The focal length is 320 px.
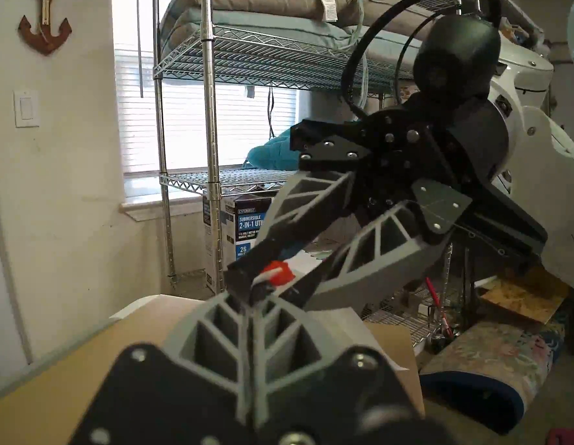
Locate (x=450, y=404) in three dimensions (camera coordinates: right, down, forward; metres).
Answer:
(0.711, 0.782, 1.295)

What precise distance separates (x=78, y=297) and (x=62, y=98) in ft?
2.308

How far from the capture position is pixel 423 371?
4.653ft

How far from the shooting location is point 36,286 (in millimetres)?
950

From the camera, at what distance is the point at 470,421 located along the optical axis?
119.2 centimetres

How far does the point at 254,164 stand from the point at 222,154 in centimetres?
18.0

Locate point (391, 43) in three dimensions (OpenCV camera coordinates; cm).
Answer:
(37.1, -61.4, 104.1)

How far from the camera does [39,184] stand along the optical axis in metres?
0.897

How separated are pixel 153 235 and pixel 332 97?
1.117 meters

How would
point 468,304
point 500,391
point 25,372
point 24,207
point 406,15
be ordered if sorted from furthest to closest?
point 468,304, point 500,391, point 406,15, point 24,207, point 25,372

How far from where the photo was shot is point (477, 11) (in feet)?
5.020

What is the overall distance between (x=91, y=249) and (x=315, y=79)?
1.092 m

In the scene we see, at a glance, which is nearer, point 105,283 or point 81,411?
point 81,411

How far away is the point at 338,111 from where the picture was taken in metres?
1.640

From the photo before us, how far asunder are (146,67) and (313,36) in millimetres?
634

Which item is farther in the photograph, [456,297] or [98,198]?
[456,297]

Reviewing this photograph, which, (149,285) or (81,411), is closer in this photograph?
(81,411)

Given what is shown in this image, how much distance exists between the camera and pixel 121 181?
3.447 feet

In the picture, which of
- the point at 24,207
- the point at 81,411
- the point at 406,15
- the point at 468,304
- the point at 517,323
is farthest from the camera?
the point at 468,304

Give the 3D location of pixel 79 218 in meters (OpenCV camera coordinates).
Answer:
(-0.716, -0.011, 0.992)

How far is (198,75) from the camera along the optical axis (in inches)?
42.10

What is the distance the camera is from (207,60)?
0.656 metres

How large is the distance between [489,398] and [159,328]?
1.394m
